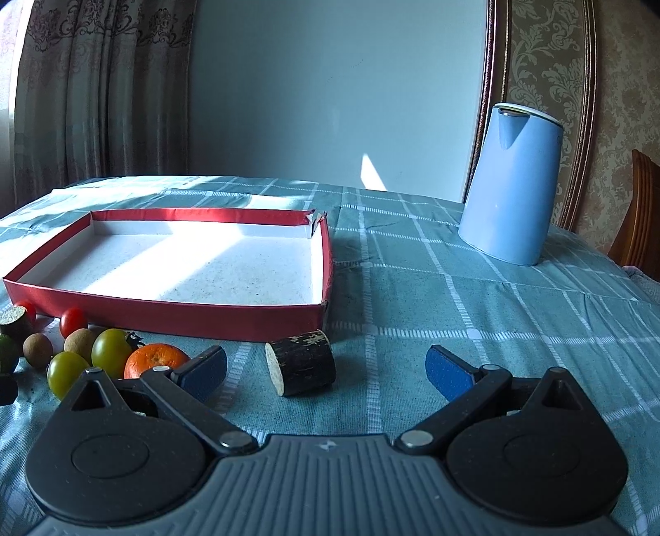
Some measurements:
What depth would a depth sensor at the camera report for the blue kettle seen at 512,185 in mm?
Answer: ~362 mm
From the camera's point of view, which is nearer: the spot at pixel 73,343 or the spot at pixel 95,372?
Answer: The spot at pixel 95,372
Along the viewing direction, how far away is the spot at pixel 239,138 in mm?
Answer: ~1175 mm
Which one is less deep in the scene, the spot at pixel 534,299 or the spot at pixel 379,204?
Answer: The spot at pixel 534,299
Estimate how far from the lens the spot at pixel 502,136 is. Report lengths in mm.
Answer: ~350 mm
